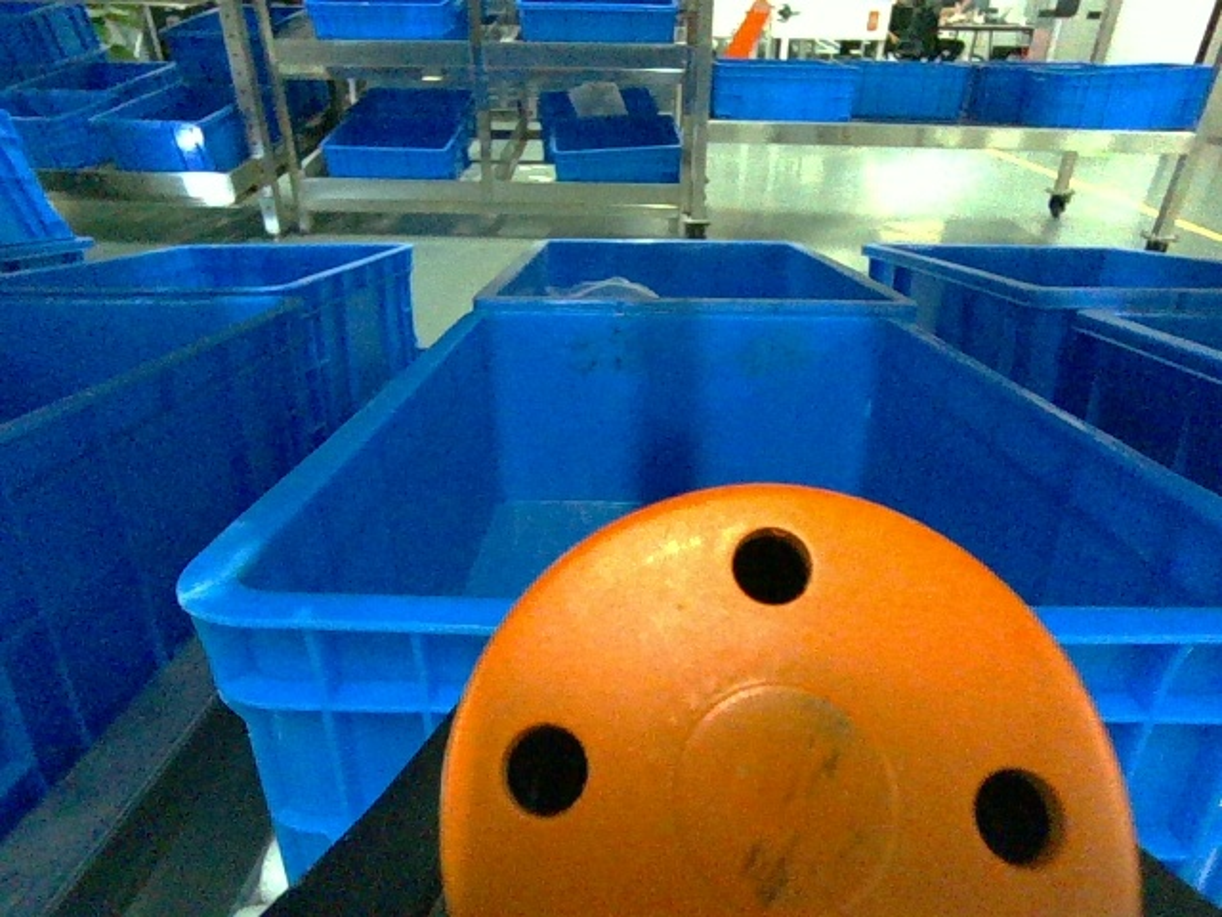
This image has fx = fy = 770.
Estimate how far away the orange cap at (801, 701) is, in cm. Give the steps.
Actual size ≈ 5.6 cm
Opposite edges: (463, 701), (1091, 701)
Apparent size = 1091 − 463 = 628 px
Distance from the camera = focal length × actual size ÷ apparent size = 770 × 5.6 ÷ 628 = 6.9 cm
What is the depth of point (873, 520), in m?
0.075
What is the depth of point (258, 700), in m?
0.200
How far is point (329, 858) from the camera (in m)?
0.073
